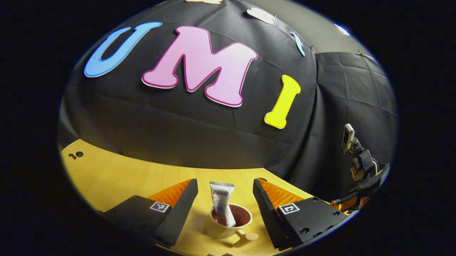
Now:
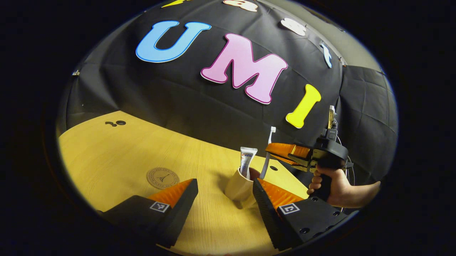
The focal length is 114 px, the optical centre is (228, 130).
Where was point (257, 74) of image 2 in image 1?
[219, 68]
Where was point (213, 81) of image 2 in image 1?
[160, 88]
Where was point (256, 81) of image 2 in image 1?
[219, 78]
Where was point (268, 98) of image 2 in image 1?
[238, 98]
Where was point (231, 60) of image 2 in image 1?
[182, 56]
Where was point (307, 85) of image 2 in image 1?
[283, 76]
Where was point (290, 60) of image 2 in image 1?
[260, 49]
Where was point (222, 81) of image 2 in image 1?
[172, 85]
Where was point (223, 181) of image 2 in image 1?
[201, 221]
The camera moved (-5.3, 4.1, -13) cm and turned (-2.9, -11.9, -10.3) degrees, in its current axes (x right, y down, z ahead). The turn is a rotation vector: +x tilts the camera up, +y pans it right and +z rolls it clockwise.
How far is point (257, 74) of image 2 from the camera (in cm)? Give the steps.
Match in image 1: (219, 68)
Lens distortion: too large to triangulate
Depth by eye ≈ 44.3 cm
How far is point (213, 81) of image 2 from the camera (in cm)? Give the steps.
Match in image 1: (160, 88)
Lens distortion: too large to triangulate
Depth by eye ≈ 43.3 cm
